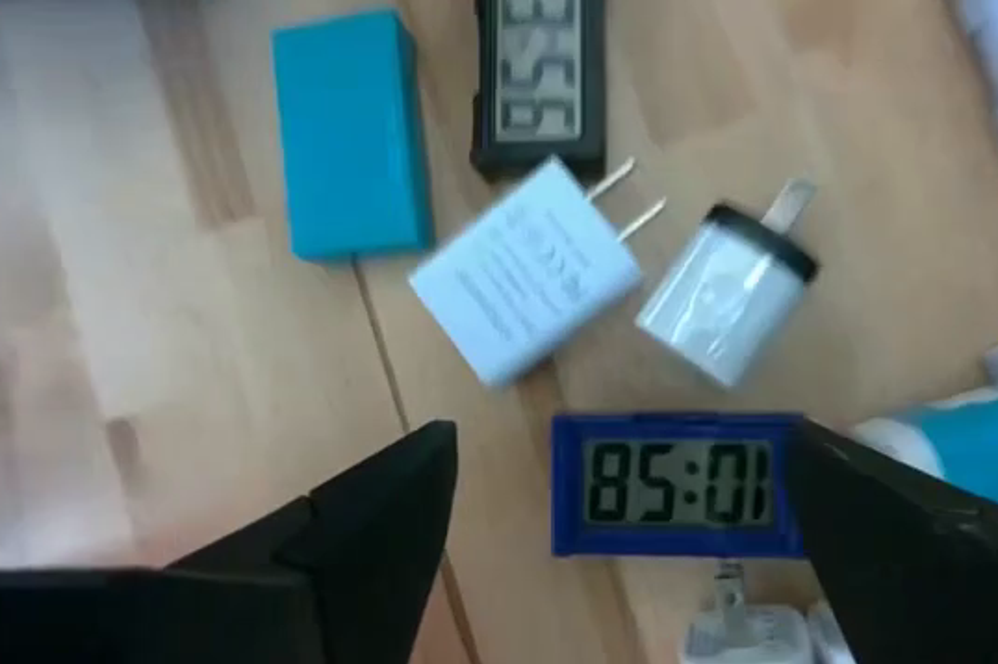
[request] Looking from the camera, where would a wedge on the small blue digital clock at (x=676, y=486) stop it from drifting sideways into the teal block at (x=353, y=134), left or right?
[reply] left
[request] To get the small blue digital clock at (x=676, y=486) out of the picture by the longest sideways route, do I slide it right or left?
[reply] left
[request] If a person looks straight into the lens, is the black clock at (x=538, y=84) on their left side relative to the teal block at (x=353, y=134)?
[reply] yes
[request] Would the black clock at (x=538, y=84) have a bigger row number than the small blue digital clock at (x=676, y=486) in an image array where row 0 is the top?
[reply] no
